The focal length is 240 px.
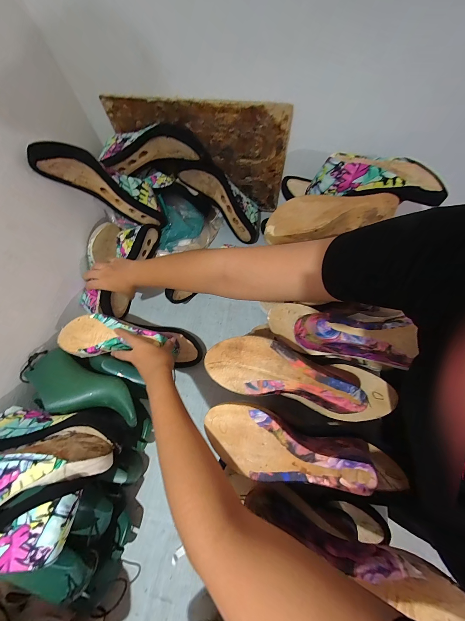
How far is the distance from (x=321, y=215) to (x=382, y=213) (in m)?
0.11

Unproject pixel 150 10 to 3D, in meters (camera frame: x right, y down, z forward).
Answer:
(-0.105, -0.384, 0.312)

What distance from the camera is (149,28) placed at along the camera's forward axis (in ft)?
1.11

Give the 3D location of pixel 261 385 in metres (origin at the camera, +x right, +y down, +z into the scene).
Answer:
(0.037, 0.095, 0.310)

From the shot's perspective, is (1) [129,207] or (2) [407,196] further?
(1) [129,207]

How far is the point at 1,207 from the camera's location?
15.07 inches

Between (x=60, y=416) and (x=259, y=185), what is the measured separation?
2.084 feet

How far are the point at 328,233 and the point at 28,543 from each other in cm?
58.1

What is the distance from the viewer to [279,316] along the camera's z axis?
42.4 cm

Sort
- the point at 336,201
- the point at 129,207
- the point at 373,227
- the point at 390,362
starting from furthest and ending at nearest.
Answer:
the point at 129,207 > the point at 336,201 > the point at 390,362 > the point at 373,227

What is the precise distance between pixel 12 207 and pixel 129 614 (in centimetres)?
69.9

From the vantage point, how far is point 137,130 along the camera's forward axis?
1.695 feet

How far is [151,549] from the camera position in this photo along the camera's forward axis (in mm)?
438

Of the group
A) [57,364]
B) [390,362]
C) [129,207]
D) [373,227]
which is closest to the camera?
[373,227]

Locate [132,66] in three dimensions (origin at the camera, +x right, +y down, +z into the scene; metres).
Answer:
(-0.169, -0.412, 0.411)

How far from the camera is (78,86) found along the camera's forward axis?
47.3cm

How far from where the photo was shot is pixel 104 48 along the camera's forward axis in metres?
0.40

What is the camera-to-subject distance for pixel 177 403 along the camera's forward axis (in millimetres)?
332

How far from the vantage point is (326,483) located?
0.27 meters

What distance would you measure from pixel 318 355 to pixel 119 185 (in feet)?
1.65

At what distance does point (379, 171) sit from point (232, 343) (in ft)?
1.34

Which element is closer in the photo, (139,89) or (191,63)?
(191,63)

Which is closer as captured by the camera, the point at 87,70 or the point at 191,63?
the point at 191,63
